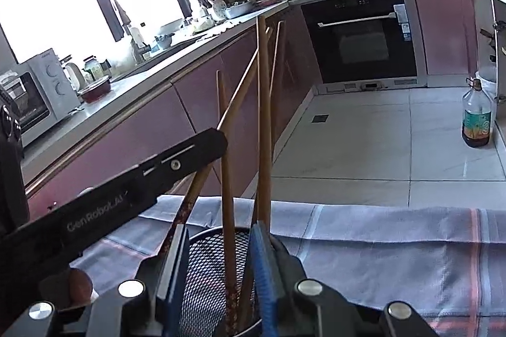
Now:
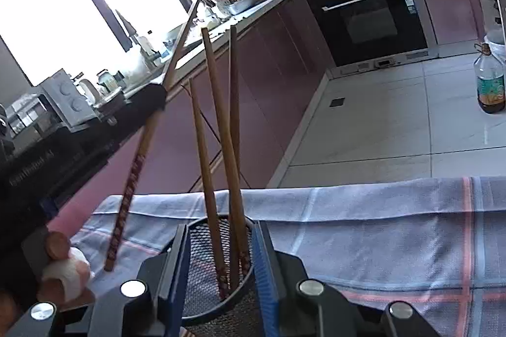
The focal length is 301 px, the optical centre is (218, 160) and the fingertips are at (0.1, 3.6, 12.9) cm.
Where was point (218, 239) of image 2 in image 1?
[231, 258]
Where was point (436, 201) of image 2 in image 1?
[445, 230]
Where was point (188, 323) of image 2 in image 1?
out of view
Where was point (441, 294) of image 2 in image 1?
[450, 321]
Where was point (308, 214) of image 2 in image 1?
[312, 231]
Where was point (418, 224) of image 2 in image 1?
[427, 251]
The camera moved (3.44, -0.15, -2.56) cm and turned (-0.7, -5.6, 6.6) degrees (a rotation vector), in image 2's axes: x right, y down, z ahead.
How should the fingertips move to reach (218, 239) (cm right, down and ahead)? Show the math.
Match in image 1: (231, 258)
Lens distortion: small
With the camera's turn undone = (231, 258) rotated by (0.7, 5.6, -6.6) degrees = (272, 251)
Parallax in x = 272 − 218 = 54 px
Pixels from centre = 272 − 218 = 54 px
Depth = (focal length × move right − pixels from centre × move ahead) ÷ parallax = (301 × 3.44 − 54 × (-2.56)) ÷ 54 = (1035.44 − (-138.24)) ÷ 54 = 1173.68 ÷ 54 = 21.7 cm
Right of the camera ≈ 0.0 cm
Down from the camera ≈ 5.8 cm
From the fingertips = (right, down, depth) − fingertips = (0.0, 5.8, 21.7) − (0.1, 3.6, 12.9) = (-0.1, 2.2, 8.8) cm
Between the fingers? no
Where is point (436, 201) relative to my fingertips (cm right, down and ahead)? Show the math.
Match in image 1: (445, 230)
Lens distortion: too large to triangulate
Estimated depth ≈ 20.9 cm
Right of the camera ≈ 19.0 cm
Down from the camera ≈ 3.6 cm
From the fingertips = (right, down, depth) − fingertips = (19.0, 3.6, 20.9) − (0.1, 3.6, 12.9) = (18.9, 0.0, 8.0) cm
Between the fingers? no
